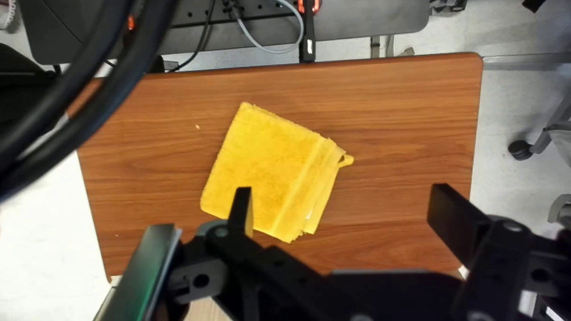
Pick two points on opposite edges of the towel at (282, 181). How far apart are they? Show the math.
True span ≈ 18.1 cm
Edge pixels: (218, 153), (327, 202)
Span in the image = √((327 - 218)² + (202 - 153)²) = 120 px
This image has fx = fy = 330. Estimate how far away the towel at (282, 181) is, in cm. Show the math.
Distance = focal length · true span / span in the image = 330 · 18.1 / 120 = 49.8 cm
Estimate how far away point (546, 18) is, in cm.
117.4
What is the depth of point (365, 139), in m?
0.499
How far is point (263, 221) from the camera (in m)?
0.507
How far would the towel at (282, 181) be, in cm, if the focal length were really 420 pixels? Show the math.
Distance = focal length · true span / span in the image = 420 · 18.1 / 120 = 63.4 cm
